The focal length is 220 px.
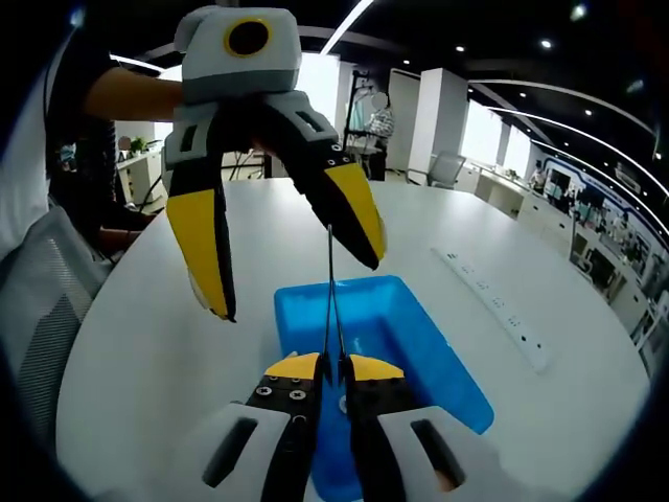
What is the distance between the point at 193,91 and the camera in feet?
0.269

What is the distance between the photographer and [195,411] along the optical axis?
0.118 metres

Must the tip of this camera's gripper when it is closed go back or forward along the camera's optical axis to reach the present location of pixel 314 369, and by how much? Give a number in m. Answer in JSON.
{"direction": "back", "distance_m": 0.035}

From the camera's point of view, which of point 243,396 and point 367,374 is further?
point 243,396

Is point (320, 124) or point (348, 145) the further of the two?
point (348, 145)

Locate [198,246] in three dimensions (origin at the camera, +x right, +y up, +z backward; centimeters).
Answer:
(-4.8, 0.3, -6.6)

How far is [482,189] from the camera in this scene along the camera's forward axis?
2.398m

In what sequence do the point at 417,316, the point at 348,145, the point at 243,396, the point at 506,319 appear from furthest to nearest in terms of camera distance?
the point at 348,145 > the point at 506,319 > the point at 417,316 > the point at 243,396

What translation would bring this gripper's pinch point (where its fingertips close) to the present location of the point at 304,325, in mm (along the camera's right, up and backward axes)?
(-34, -5, -78)

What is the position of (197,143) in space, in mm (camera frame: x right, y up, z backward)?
(-64, 51, -77)

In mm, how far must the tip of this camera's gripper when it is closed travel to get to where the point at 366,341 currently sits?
86

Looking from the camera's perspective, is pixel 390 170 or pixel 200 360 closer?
pixel 200 360

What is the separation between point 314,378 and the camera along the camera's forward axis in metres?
0.082

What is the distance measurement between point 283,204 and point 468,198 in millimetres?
764

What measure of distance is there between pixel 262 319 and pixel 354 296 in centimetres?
9.8

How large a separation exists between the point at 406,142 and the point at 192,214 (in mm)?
4756

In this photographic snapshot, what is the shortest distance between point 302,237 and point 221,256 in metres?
0.298

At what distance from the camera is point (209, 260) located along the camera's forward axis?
6.6 cm

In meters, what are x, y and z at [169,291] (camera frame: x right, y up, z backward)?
(-0.212, -0.045, -0.221)

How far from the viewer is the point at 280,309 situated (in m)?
0.165

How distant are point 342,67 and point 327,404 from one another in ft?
15.402

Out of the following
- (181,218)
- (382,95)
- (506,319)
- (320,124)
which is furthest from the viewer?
(382,95)

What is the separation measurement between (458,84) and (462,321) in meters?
4.616

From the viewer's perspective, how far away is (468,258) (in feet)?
1.196

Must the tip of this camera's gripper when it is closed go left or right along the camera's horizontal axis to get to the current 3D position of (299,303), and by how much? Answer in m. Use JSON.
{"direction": "left", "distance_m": 0.036}

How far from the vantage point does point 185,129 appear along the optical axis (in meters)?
0.080

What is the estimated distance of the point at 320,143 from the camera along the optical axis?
0.328 ft
